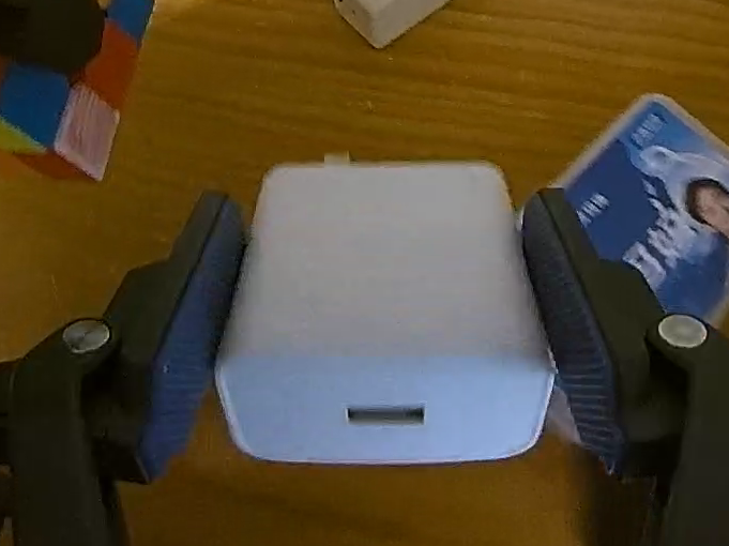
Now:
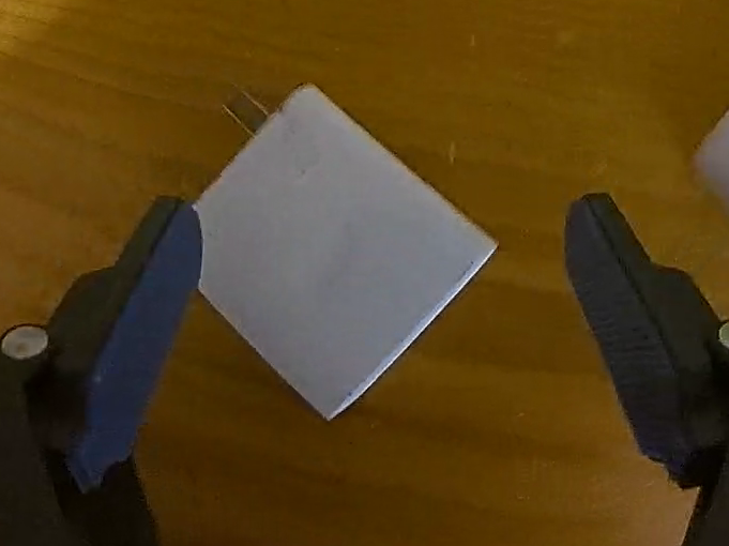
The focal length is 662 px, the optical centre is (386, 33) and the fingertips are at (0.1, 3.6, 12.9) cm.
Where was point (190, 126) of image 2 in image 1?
[64, 236]
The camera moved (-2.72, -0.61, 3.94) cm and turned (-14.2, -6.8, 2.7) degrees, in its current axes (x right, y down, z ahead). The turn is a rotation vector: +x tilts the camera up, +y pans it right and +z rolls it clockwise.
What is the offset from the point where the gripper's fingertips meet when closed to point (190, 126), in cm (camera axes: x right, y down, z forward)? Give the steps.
Same point in image 1: (64, 236)
Lens distortion: too large to triangulate
Estimated depth ≈ 17.9 cm
Right of the camera ≈ -5.5 cm
Down from the camera ≈ 2.6 cm
From the fingertips = (right, down, depth) - fingertips = (-5.5, 2.6, 17.9) - (0.1, 3.6, 12.9) = (-5.6, -1.0, 5.0) cm
Is that point where the fingertips would close? no
